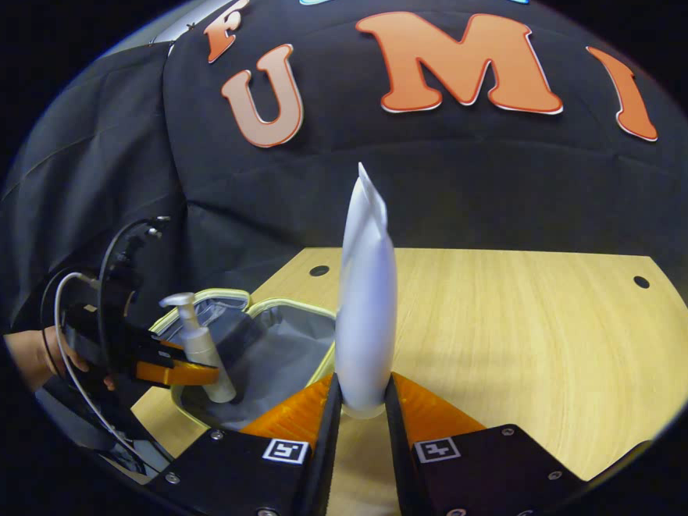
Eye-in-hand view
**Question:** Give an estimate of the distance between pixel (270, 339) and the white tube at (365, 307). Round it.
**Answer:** 0.38 m

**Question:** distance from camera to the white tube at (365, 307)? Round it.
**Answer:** 0.10 m

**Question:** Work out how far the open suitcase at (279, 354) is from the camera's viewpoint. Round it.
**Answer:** 0.39 m

